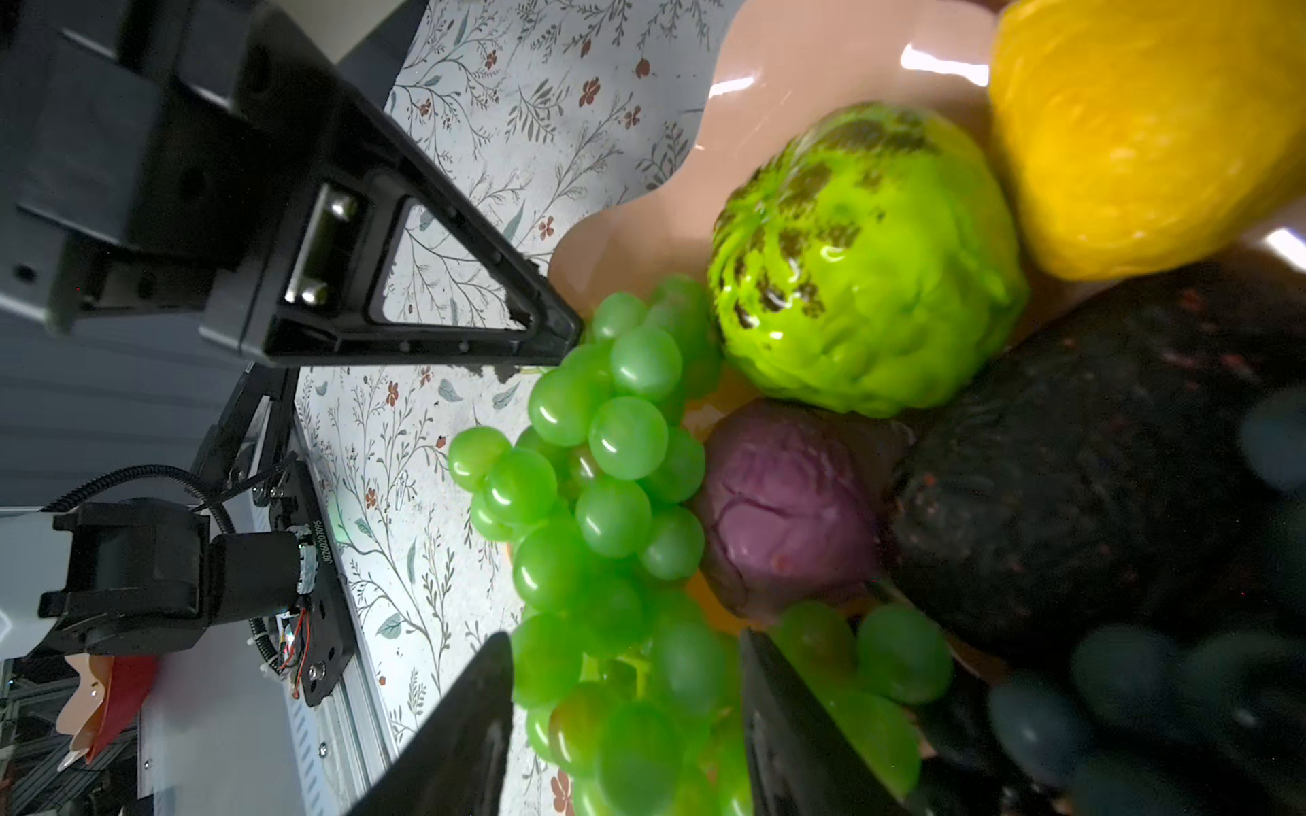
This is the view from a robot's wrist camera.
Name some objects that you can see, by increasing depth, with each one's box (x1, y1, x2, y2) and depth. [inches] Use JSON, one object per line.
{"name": "black avocado", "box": [890, 263, 1306, 663], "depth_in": 3.3}
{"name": "green artificial fruit", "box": [709, 103, 1028, 418], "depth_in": 3.5}
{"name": "purple onion", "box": [692, 399, 910, 624], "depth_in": 4.2}
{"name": "pink plate", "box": [548, 0, 1306, 341], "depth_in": 5.3}

